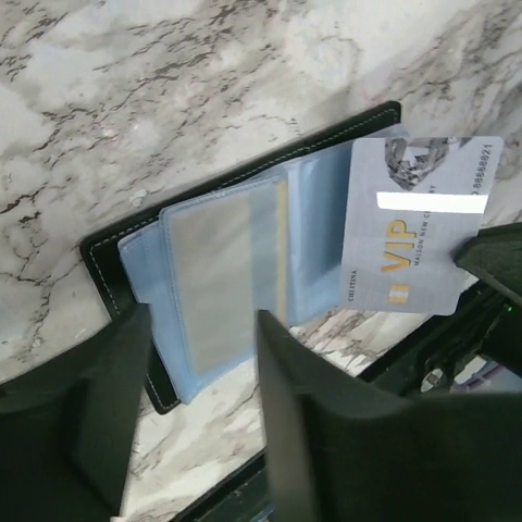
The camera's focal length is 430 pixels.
1. The pale whitish card at (418, 189) would fall on which page of a book spread, left or right, if the image is printed mirrored?
left
2. To drop the pale whitish card at (418, 189) out of the shot soonest, which way should the camera pan, right or left?
left
